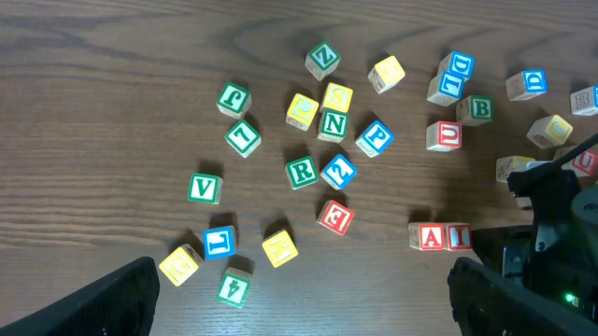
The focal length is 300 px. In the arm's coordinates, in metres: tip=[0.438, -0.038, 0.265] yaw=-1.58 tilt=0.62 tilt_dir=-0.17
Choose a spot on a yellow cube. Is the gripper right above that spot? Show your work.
Yellow cube: at (278, 246)
Spot straight below the gripper: (274, 233)
Offset right in the picture ≈ 0.006 m
Offset up in the picture ≈ -0.014 m
Picture right, in the arm's axes = (cos(yaw), sin(yaw)) = (cos(-1.58), sin(-1.58)) = (-0.009, -1.000)
Picture up, in the arm's axes = (-sin(yaw), cos(yaw)) = (1.000, -0.009)
Move = offset right × picture right + offset up × picture up = 0.006 × (-0.009, -1.000) + (-0.014) × (1.000, -0.009) = (-0.014, -0.006) m
New position = tip + move = (0.438, -0.038) + (-0.014, -0.006) = (0.424, -0.044) m
Distance to move = √((-0.014)² + (-0.006)²) = 0.015 m
Lined up (within 0.02 m)? 0.015 < 0.02, so yes
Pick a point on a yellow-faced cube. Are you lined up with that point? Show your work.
Yellow-faced cube: at (339, 93)
Spot straight below the gripper: (274, 233)
Offset right in the picture ≈ 0.074 m
Offset up in the picture ≈ 0.163 m
Picture right, in the arm's axes = (cos(yaw), sin(yaw)) = (cos(-1.58), sin(-1.58)) = (-0.009, -1.000)
Picture up, in the arm's axes = (-sin(yaw), cos(yaw)) = (1.000, -0.009)
Move = offset right × picture right + offset up × picture up = 0.074 × (-0.009, -1.000) + 0.163 × (1.000, -0.009) = (0.162, -0.075) m
New position = tip + move = (0.438, -0.038) + (0.162, -0.075) = (0.600, -0.113) m
Distance to move = √(0.162² + (-0.075)²) = 0.179 m
Lined up (within 0.02 m)? 0.179 ≥ 0.02, so no
